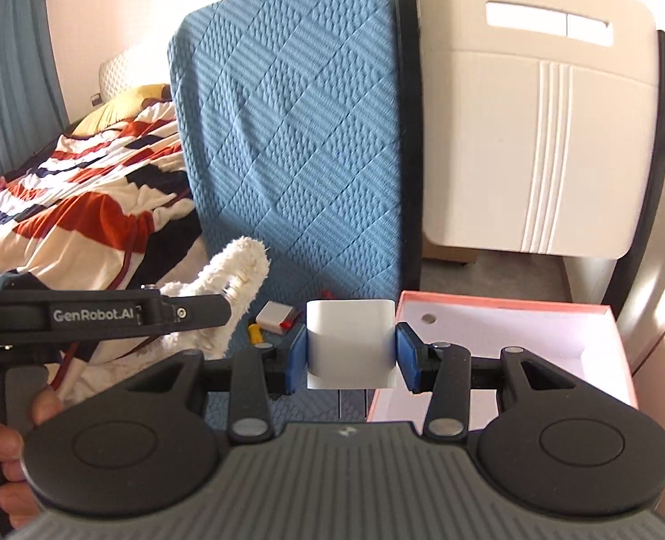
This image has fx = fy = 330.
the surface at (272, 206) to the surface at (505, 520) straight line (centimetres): 49
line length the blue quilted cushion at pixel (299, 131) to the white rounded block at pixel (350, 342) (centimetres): 35
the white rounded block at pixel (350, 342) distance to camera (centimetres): 12
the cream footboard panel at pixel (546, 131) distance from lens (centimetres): 29
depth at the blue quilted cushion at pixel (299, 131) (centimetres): 40
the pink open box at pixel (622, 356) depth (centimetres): 29
